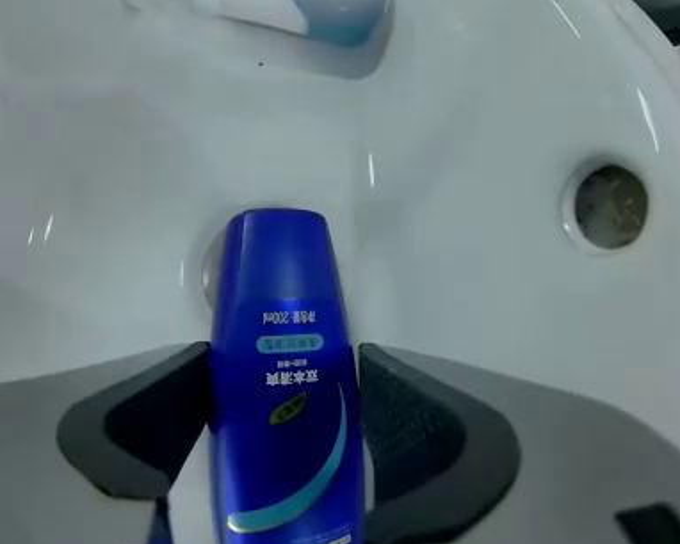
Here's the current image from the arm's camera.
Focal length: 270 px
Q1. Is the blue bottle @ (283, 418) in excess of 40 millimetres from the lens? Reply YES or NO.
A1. YES

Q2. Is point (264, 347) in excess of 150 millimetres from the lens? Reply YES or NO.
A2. NO

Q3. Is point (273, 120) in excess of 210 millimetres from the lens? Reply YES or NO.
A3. NO

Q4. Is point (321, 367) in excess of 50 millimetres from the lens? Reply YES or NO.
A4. YES

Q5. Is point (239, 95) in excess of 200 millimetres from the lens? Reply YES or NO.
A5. NO

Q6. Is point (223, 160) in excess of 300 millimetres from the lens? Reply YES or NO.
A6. NO

